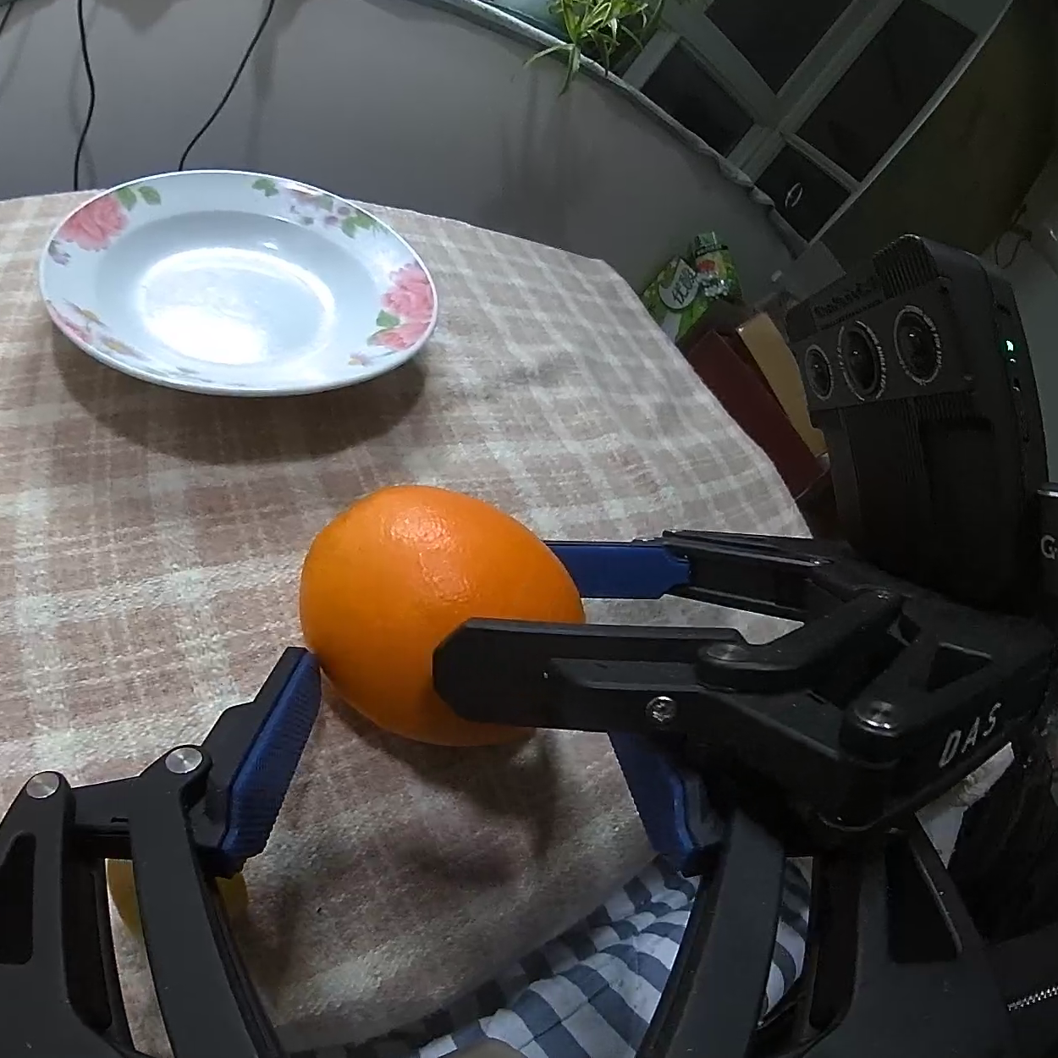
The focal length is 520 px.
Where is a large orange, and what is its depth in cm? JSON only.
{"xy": [412, 563], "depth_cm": 10.6}
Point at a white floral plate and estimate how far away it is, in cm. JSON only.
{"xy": [243, 283], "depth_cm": 21.2}
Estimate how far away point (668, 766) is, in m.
0.071
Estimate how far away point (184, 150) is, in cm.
34.7
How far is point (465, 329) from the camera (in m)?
0.282
